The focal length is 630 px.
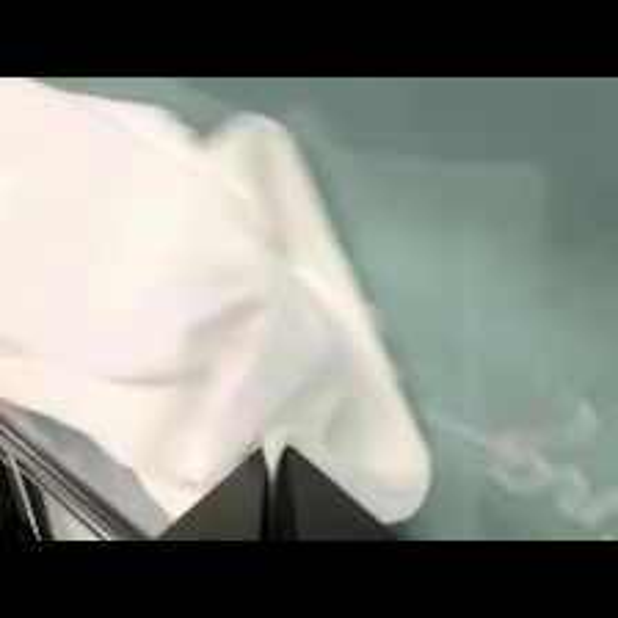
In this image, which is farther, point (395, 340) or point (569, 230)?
point (395, 340)

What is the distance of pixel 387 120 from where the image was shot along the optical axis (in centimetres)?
18.5

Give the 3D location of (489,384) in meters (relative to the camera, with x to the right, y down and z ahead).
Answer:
(0.070, 0.013, 0.200)

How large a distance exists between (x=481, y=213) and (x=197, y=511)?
111mm

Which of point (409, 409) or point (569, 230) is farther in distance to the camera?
point (409, 409)

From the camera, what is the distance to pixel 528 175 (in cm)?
16.2

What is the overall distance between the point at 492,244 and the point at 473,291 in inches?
0.66

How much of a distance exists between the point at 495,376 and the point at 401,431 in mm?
46

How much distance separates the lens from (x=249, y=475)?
16.8 centimetres

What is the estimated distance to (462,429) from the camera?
21.4 centimetres

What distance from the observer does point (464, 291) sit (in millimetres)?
192

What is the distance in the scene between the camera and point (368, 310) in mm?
224

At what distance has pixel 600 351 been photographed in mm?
170

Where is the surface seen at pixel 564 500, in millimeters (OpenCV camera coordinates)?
(91, 48, 195)

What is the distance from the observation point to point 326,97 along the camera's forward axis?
198 mm

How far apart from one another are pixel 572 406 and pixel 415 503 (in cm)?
7.9

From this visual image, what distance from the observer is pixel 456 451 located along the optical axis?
0.220 meters

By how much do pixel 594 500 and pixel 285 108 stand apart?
0.516 feet

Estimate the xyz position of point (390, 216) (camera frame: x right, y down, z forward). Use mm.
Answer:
(39, -40, 199)

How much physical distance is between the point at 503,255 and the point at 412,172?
36mm
